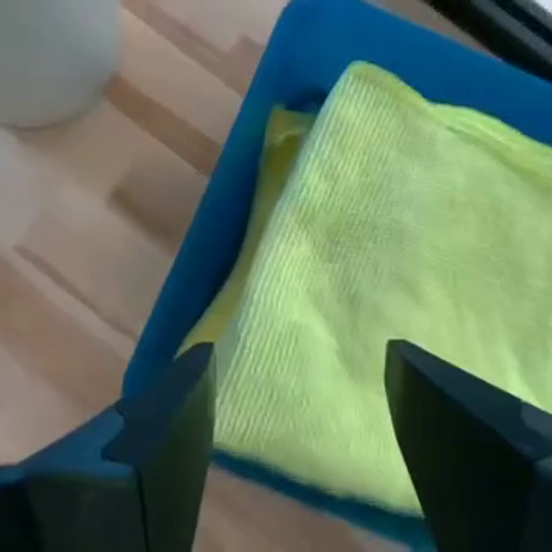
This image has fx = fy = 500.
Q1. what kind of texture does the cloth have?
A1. fine ribbed lines

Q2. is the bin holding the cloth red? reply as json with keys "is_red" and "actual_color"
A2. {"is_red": false, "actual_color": "blue"}

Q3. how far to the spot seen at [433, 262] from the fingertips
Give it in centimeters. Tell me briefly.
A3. Roughly 9.7 cm.

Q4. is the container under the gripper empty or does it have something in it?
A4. it has cloth in it.

